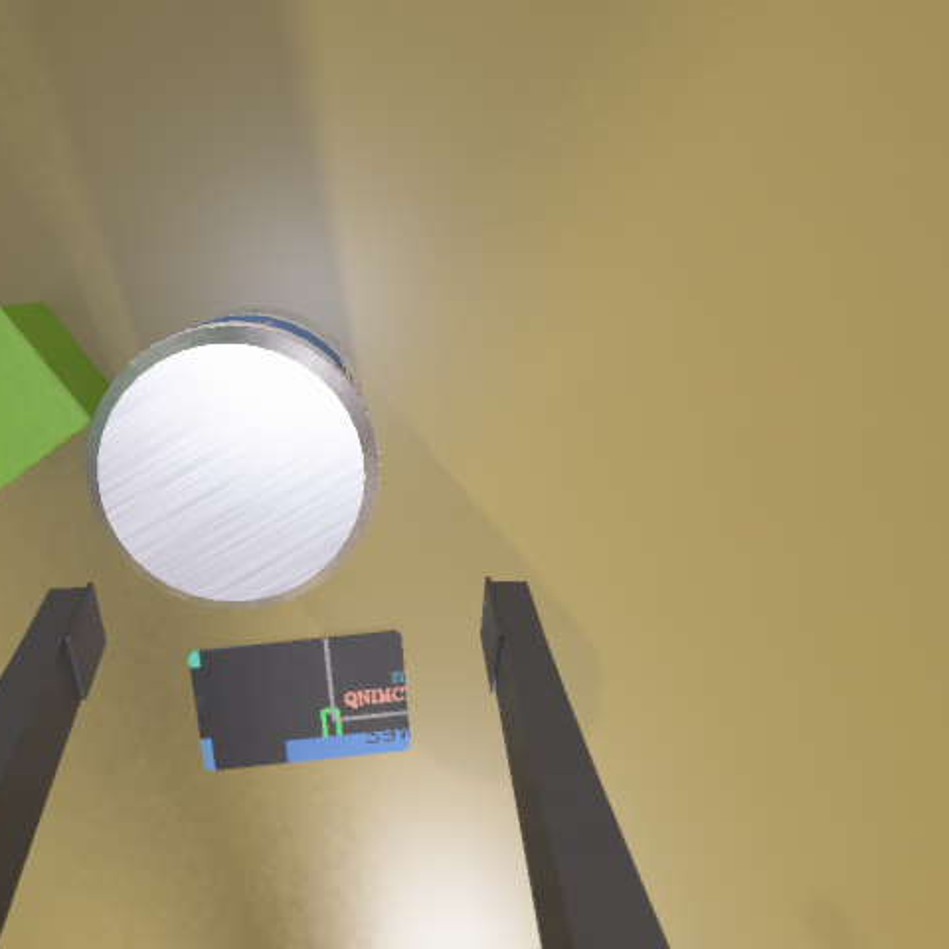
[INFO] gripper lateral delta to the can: 2 cm left.
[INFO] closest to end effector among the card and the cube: The cube.
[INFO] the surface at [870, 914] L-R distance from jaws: 24 cm right.
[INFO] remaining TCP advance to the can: 6 cm.
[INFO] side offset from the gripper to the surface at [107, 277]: 8 cm left.
